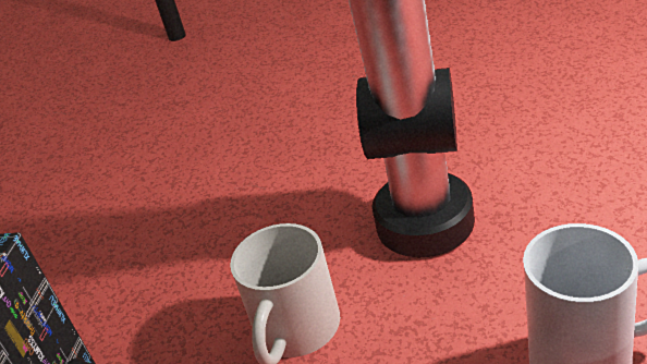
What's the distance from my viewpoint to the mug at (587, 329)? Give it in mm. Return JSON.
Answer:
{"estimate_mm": 492}
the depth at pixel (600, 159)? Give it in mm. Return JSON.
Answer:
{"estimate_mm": 748}
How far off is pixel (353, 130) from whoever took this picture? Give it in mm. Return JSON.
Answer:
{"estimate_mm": 874}
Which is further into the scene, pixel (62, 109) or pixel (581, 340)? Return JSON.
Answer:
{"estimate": "pixel (62, 109)"}
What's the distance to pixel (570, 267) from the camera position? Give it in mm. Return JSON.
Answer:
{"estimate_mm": 554}
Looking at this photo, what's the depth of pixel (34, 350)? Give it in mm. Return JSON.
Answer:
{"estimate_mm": 491}
